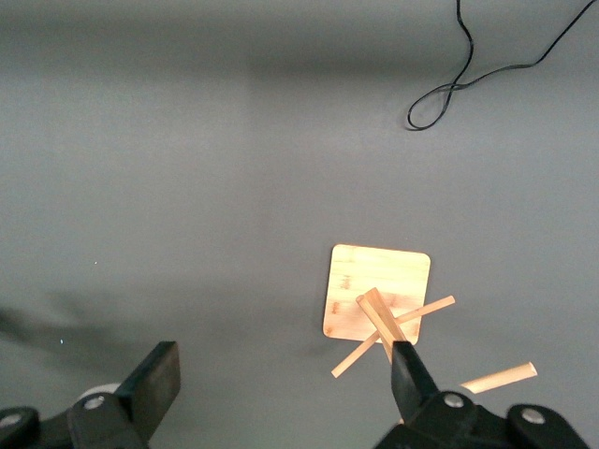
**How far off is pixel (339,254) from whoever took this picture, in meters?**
Roughly 0.592 m from the viewpoint.

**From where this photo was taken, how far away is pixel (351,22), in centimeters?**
Around 55.4 cm.

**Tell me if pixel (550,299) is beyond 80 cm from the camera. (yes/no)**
no

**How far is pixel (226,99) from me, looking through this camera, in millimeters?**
Its depth is about 574 mm.

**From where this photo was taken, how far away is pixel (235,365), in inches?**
24.9 in, roughly.

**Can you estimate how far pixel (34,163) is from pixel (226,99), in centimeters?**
It comes to 33.9 cm.

